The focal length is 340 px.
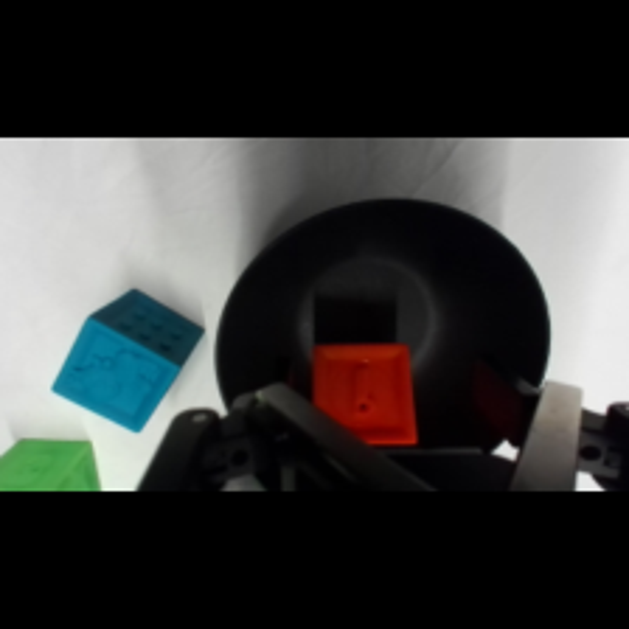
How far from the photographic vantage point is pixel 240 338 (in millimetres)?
191

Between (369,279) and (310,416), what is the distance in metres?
0.146

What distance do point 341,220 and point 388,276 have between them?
2.75 inches

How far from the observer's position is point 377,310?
22.9 cm

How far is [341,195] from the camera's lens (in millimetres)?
209

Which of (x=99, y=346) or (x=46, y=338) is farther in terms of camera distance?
(x=46, y=338)

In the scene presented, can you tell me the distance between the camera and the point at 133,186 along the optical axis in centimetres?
20.6

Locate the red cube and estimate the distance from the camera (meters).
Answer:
(363, 394), 0.187 meters

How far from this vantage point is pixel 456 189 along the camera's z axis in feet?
0.683

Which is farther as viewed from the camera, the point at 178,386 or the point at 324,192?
the point at 178,386

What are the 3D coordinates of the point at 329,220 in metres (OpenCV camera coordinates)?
(0.007, -0.046, 0.159)

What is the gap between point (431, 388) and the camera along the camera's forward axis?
0.774 feet

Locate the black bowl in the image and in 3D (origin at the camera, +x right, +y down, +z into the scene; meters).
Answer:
(478, 268), at (0.090, -0.028, 0.188)

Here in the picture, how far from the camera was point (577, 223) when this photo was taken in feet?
0.705

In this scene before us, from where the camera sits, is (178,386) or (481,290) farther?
(178,386)

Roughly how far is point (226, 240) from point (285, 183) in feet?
0.167

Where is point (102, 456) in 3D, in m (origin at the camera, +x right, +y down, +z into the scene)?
(-0.170, 0.110, 0.271)

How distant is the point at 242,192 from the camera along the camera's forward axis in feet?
0.681

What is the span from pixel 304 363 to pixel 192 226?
0.117 m
